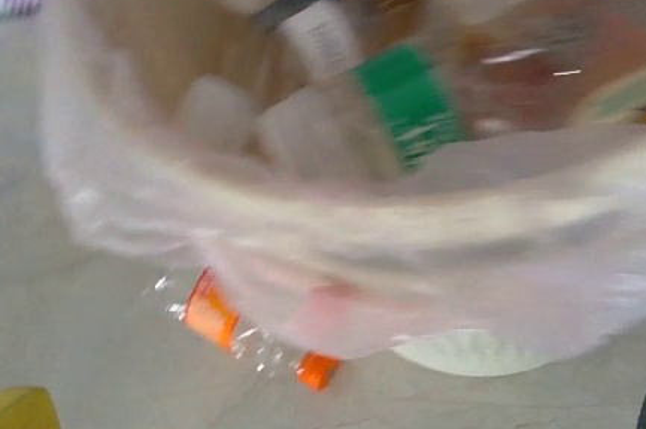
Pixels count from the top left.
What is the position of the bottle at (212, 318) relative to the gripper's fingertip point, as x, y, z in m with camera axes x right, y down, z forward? (-0.090, 0.051, 0.315)
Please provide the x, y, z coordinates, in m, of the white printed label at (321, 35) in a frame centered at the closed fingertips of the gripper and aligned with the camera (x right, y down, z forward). (-0.008, -0.090, 0.111)
